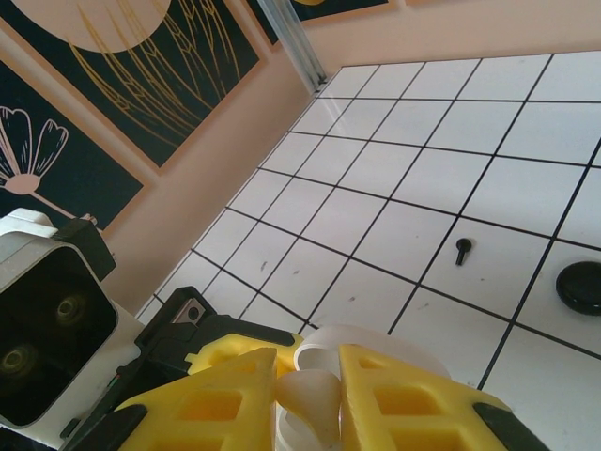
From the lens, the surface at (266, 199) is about 0.65 m away.
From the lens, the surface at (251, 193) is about 0.68 m away.
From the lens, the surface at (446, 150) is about 0.51 m away.
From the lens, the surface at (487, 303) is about 0.37 m away.
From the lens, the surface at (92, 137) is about 0.59 m away.
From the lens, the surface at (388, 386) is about 0.07 m away.
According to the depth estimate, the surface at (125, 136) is 0.62 m from the camera.
